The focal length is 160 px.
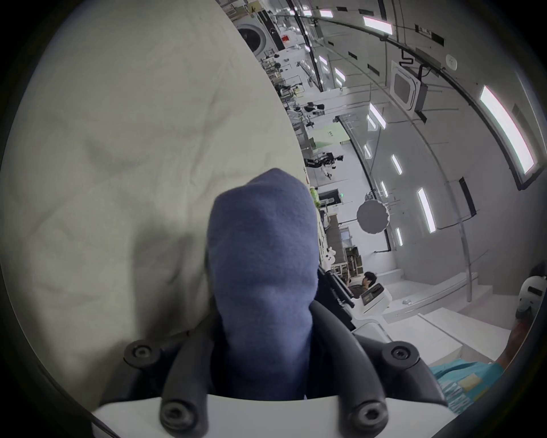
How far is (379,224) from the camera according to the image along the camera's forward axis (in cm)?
322.9

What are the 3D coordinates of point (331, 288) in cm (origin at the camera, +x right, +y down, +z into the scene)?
(7.9, 9.4, 19.8)

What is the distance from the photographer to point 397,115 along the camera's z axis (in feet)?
15.422

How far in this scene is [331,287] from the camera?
0.199 m

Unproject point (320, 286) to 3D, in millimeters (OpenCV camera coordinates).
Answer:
(65, 92, 205)

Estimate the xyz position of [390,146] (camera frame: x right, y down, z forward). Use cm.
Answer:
(580.0, -364.2, 611.2)

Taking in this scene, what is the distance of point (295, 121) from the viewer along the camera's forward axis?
4998 millimetres

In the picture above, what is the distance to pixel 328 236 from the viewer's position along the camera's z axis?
11.615 feet

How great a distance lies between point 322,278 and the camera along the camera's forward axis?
0.209 meters

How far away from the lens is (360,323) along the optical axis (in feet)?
0.516

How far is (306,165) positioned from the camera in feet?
14.376

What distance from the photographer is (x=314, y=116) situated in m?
6.209
